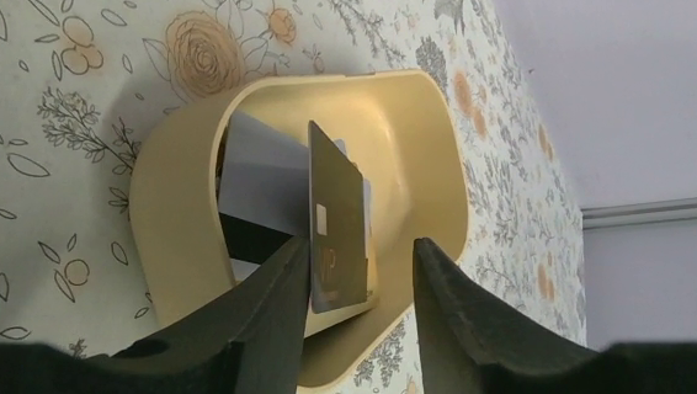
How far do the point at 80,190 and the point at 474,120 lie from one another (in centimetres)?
36.3

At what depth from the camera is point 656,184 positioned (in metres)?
0.79

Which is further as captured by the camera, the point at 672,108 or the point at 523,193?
the point at 672,108

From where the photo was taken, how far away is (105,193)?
161 mm

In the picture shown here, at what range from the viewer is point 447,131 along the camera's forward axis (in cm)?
29.2

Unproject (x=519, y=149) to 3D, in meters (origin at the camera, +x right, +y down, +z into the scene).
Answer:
(0.188, -0.052, 0.575)

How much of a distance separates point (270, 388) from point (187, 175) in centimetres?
7.1

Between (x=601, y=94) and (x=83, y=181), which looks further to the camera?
(x=601, y=94)

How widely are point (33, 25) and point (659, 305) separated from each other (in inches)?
33.96

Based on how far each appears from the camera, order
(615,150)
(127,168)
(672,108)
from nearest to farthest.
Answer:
(127,168), (672,108), (615,150)

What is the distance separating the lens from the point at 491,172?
0.48m

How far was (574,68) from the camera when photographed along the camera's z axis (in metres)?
0.64

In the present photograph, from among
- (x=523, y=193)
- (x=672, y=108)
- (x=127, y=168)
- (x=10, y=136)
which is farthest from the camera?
(x=672, y=108)

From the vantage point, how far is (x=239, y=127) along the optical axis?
0.17 metres

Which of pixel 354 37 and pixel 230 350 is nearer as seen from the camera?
pixel 230 350

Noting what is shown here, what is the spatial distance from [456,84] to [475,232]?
0.12m

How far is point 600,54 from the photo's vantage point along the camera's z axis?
1.999ft

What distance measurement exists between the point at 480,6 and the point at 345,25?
28.6cm

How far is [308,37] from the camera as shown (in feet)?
0.86

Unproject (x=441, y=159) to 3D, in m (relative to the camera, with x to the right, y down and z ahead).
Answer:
(0.053, -0.021, 0.299)

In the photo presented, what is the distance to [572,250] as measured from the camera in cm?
75.3

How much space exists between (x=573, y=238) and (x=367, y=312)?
64.5 centimetres

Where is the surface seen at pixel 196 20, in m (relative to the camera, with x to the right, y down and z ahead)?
(-0.057, -0.067, 0.201)
